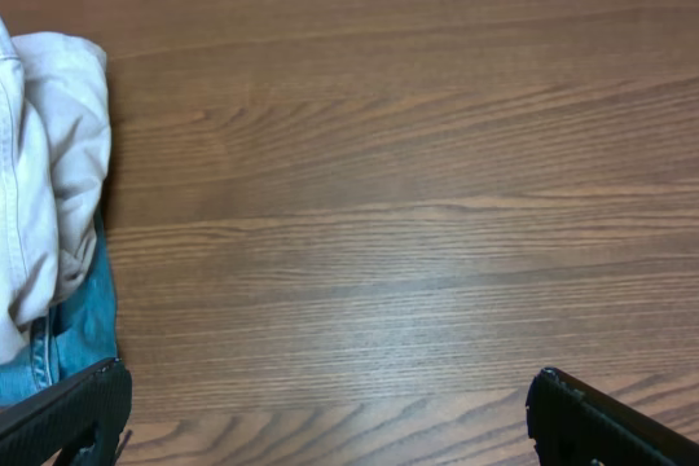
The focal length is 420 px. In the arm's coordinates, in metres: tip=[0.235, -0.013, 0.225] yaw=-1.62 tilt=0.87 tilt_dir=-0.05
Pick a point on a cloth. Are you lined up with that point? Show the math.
Cloth: at (13, 122)
Going straight down, the gripper lands at: (329, 407)
Error right in the picture ≈ -0.228 m
Error up in the picture ≈ 0.186 m
Picture right, in the arm's axes = (cos(yaw), sin(yaw)) = (cos(-1.62), sin(-1.62)) = (-0.049, -0.999)
Picture up, in the arm's axes = (-sin(yaw), cos(yaw)) = (0.999, -0.049)
Move = error right × picture right + error up × picture up = -0.228 × (-0.049, -0.999) + 0.186 × (0.999, -0.049) = (0.197, 0.219) m
Goal = tip + move = (0.235, -0.013) + (0.197, 0.219) = (0.432, 0.206) m
Distance to move = √(0.197² + 0.219²) = 0.295 m
Lined up (within 0.02 m)? 0.295 ≥ 0.02, so no
